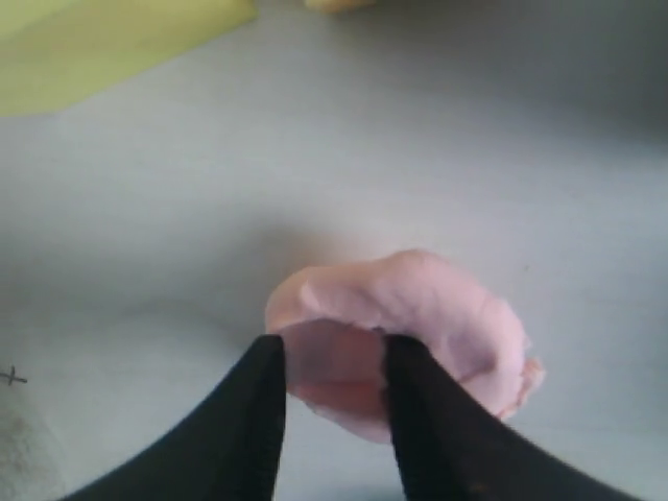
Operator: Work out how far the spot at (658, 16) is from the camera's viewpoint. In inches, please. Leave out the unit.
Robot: 4.5
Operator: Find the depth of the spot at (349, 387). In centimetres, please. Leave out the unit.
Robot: 11.6
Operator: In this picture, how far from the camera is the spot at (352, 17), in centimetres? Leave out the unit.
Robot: 12.0
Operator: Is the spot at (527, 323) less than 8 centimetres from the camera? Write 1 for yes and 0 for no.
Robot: 0
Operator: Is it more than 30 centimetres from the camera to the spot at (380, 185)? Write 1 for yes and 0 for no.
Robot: 0
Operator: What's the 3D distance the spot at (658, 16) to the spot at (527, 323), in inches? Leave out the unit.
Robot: 3.1
